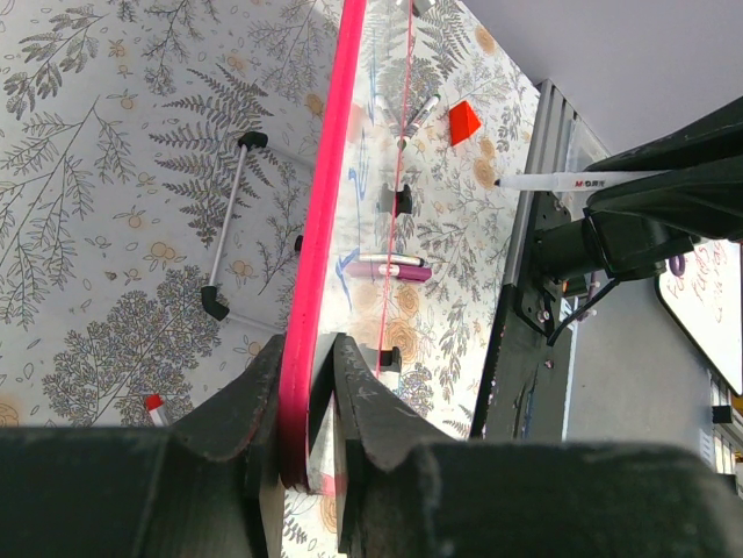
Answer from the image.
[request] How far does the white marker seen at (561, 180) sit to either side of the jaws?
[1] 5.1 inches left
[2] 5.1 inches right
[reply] [2] 5.1 inches right
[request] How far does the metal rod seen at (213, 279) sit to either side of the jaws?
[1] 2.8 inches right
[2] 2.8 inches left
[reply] [2] 2.8 inches left
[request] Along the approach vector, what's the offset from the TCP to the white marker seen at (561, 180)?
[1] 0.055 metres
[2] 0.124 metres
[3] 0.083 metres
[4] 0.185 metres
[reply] [2] 0.124 metres
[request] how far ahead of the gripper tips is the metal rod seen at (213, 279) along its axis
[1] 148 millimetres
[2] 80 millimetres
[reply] [1] 148 millimetres
